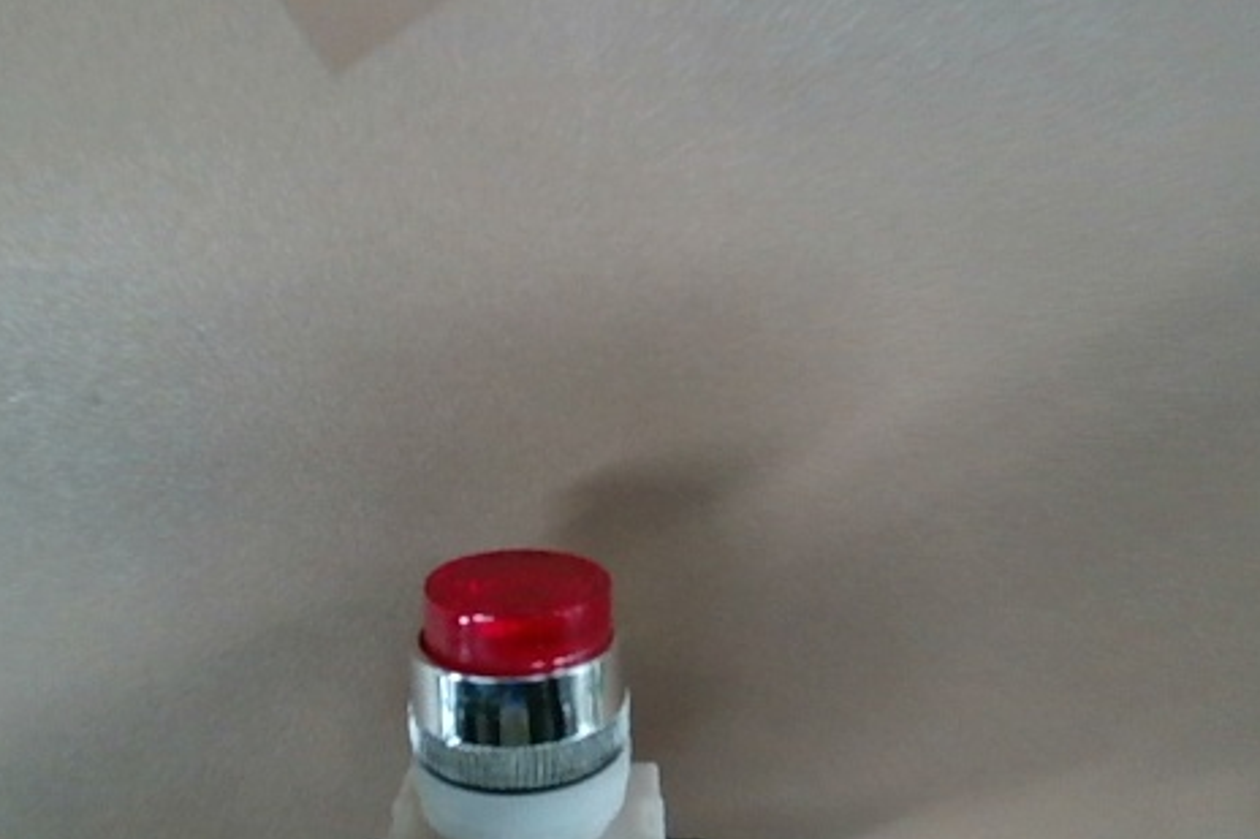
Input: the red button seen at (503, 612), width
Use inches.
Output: 1 inch
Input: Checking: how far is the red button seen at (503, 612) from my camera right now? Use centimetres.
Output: 13 centimetres
